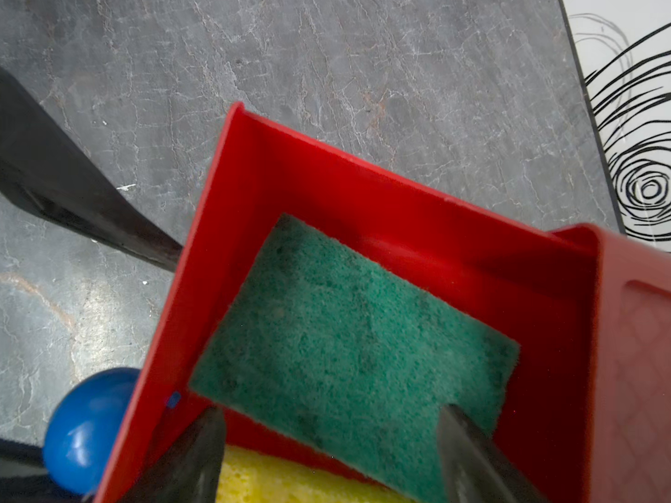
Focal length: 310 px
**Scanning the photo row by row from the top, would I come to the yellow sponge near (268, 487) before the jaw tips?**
no

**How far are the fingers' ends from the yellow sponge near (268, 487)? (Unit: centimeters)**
roughly 3.4 cm

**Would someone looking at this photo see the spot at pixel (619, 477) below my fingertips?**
yes

